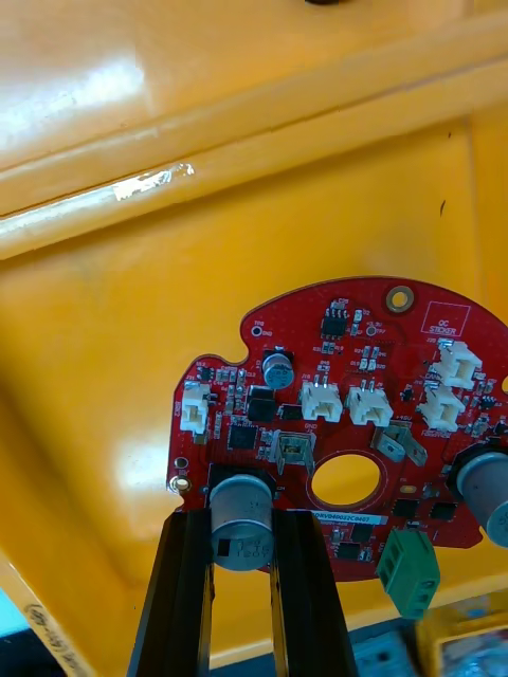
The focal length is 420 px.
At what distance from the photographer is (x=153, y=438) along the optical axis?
281mm

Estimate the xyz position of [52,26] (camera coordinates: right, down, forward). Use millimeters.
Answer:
(-88, -139, 190)

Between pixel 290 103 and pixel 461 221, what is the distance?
14.3cm

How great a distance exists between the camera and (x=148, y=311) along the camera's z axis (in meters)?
0.25

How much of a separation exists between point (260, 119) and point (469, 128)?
136 millimetres

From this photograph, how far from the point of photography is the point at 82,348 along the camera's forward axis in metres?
0.25

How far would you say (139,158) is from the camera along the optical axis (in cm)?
15.5

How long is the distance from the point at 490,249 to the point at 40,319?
26.4cm

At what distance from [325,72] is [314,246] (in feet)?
0.34

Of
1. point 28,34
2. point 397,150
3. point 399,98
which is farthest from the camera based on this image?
point 397,150

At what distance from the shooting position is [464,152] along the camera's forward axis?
0.23 metres

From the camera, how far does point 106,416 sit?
10.67 inches

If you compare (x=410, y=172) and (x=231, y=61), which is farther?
(x=410, y=172)

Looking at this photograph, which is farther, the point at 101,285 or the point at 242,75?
the point at 101,285

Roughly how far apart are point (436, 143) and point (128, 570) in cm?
36.8

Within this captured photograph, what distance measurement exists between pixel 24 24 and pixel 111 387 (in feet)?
0.63

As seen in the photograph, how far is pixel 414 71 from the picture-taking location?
0.492ft

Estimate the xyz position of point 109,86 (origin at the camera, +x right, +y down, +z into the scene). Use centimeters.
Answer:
(-6.5, -11.8, 20.1)

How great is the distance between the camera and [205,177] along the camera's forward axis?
0.523 feet

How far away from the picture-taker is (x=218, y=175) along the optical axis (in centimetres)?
16.0

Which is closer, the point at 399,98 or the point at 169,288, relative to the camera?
the point at 399,98

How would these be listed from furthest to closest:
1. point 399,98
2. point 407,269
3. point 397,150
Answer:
point 407,269
point 397,150
point 399,98

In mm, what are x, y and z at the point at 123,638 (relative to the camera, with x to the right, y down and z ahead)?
(-89, 230, 304)
